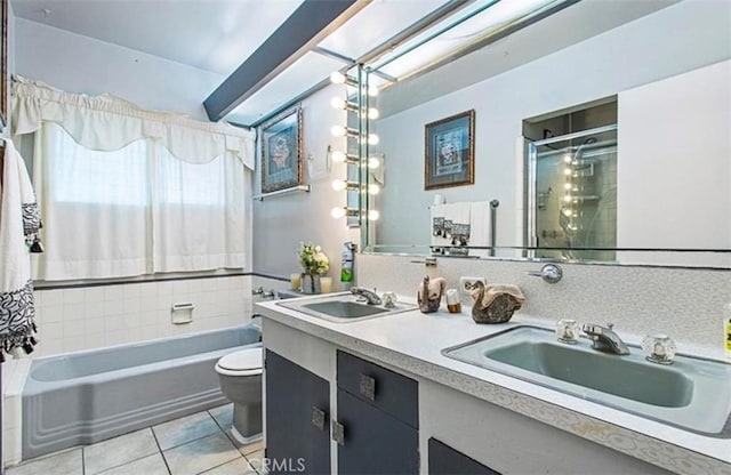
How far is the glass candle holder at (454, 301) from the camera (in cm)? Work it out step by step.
Edges: (451, 288), (455, 313)
Actual size: about 10.3 cm
Apparent size = sqrt((455 - 451)^2 + (313 - 288)^2) = 25 px
Focal length: about 360 px
Distance = focal length * actual size / apparent size = 360 * 10.3 / 25 = 148.3 cm
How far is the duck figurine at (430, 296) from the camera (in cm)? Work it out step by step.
Edges: (435, 277), (424, 313)
Actual size: about 16.1 cm
Apparent size = sqrt((435 - 424)^2 + (313 - 277)^2) = 38 px
Distance = focal length * actual size / apparent size = 360 * 16.1 / 38 = 152.5 cm
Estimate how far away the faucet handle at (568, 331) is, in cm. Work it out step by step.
Edges: (567, 319), (567, 343)
Actual size: about 7.4 cm
Apparent size = 343 - 319 = 24 px
Distance = focal length * actual size / apparent size = 360 * 7.4 / 24 = 111.0 cm
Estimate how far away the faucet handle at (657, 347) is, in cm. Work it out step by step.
Edges: (642, 347), (675, 347)
Actual size: about 8.3 cm
Apparent size = 675 - 642 = 33 px
Distance = focal length * actual size / apparent size = 360 * 8.3 / 33 = 90.5 cm
